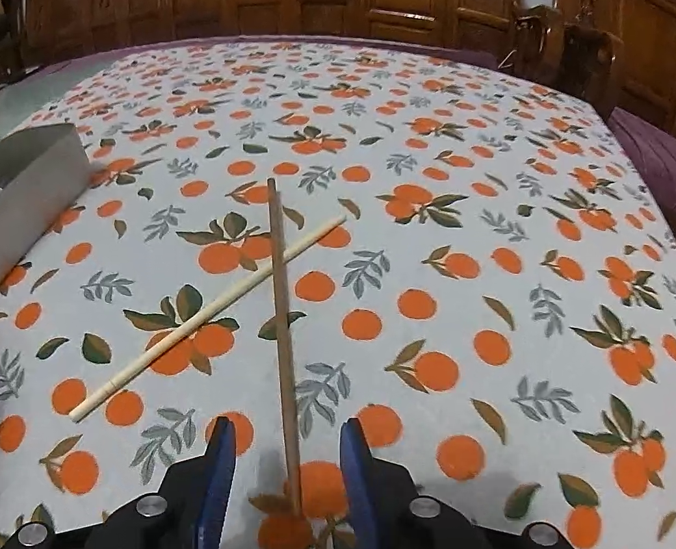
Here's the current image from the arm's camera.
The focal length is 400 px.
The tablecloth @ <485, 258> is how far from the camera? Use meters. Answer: Estimated at 0.236 m.
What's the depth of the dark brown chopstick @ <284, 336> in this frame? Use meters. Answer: The depth is 0.186 m.
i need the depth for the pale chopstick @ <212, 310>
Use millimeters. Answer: Roughly 198 mm.
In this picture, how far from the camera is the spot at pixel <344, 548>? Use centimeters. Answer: Maybe 12.3 cm.
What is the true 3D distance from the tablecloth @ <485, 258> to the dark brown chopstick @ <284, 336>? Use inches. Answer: Straight line: 5.2 in.
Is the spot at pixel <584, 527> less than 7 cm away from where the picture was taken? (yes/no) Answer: no
